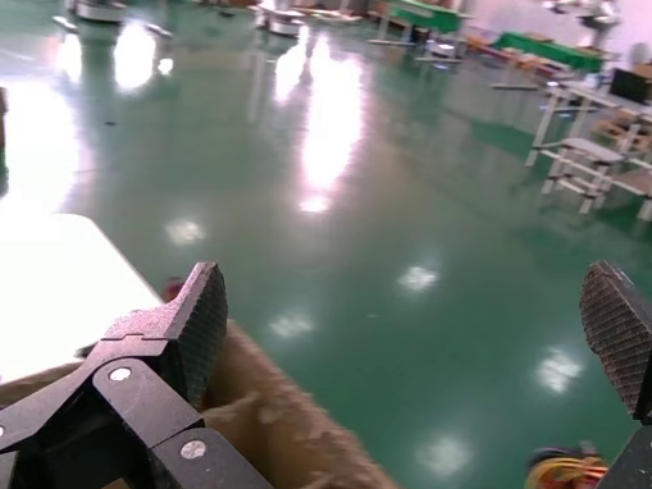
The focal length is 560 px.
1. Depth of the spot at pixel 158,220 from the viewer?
about 2.70m
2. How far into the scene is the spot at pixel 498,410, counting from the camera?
about 2.04m
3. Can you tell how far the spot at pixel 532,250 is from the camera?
about 3.26m
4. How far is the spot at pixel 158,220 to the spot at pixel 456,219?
about 1.76m
